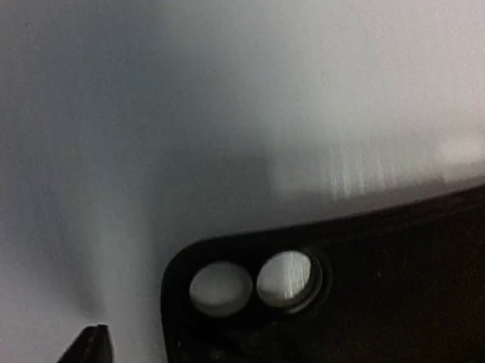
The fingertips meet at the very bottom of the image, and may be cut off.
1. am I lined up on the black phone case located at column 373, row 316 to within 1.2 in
no
